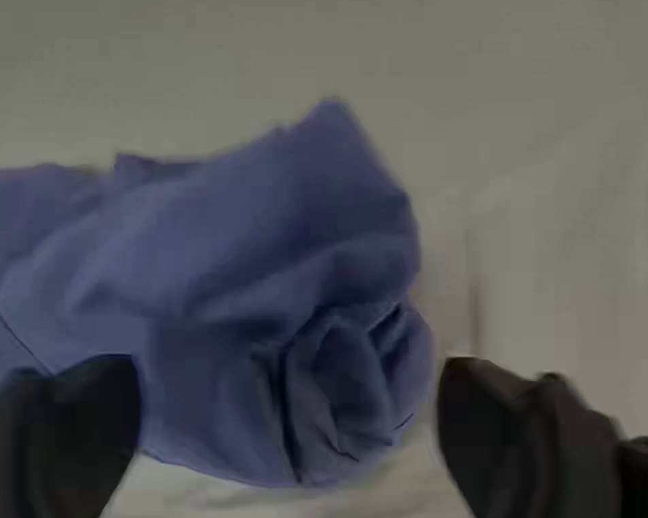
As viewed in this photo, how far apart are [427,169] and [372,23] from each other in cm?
13.7

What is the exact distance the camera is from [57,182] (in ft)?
0.656

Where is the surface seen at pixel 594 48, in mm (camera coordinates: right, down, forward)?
(240, -167, 246)

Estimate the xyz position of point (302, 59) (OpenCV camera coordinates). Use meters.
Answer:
(-0.014, -0.137, 0.240)

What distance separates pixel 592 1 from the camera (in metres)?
0.270

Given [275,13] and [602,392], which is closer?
[602,392]

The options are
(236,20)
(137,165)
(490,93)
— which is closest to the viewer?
(137,165)

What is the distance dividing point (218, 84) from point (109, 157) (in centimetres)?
8.8

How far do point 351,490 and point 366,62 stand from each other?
255 millimetres

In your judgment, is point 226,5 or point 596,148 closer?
point 596,148

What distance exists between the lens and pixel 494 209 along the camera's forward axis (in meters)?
0.204

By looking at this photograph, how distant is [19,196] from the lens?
0.644 ft

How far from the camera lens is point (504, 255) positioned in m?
0.197

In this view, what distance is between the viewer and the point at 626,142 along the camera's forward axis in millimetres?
216

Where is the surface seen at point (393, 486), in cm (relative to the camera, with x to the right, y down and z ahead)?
(3.4, 10.9, 16.4)

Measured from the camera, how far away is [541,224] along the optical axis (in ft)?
0.660

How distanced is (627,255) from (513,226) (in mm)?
85

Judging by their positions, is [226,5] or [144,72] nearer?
[144,72]

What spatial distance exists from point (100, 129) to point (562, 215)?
0.986ft

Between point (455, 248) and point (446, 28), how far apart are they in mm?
181

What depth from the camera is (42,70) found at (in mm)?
243

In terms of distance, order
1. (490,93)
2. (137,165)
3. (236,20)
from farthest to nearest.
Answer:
(236,20) → (490,93) → (137,165)

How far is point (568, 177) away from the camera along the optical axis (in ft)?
0.686
